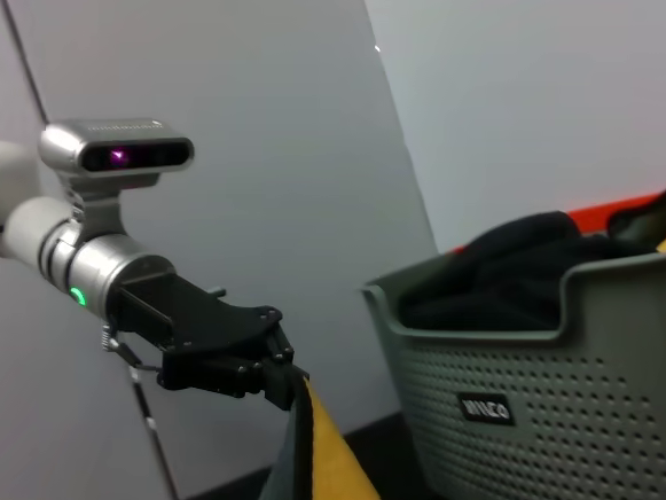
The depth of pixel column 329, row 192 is 826 millimetres.
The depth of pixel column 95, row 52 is 768 millimetres.
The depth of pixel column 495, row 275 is 440 millimetres.
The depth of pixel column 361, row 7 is 867 millimetres.
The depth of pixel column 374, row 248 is 833 millimetres.
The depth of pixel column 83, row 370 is 716 millimetres.
